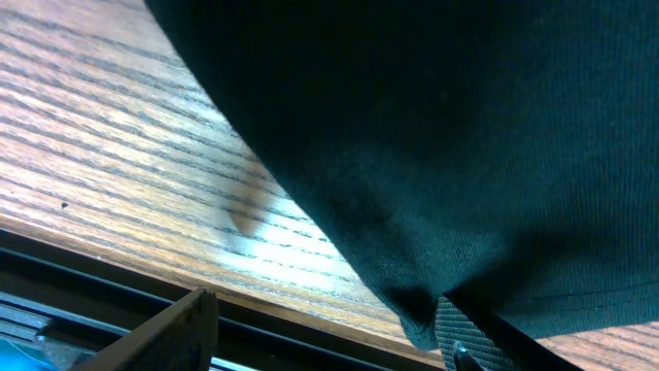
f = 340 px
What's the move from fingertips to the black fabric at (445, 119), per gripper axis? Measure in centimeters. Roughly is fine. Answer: right 2, up 6, back 1
